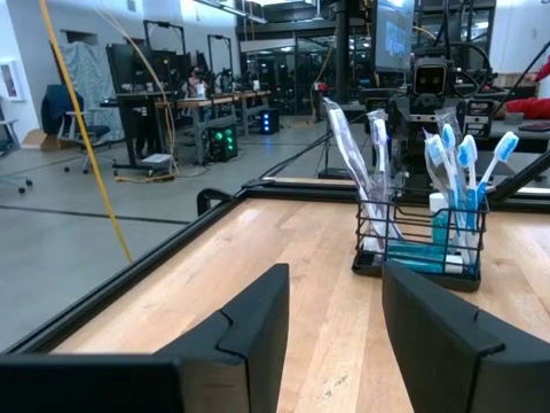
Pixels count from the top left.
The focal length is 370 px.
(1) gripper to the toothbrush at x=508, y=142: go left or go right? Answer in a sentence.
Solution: Relative to my fingers, the toothbrush at x=508, y=142 is on my right.
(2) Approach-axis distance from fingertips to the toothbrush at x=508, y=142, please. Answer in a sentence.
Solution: The forward distance from the fingertips along the gripper's pointing direction to the toothbrush at x=508, y=142 is 324 mm.
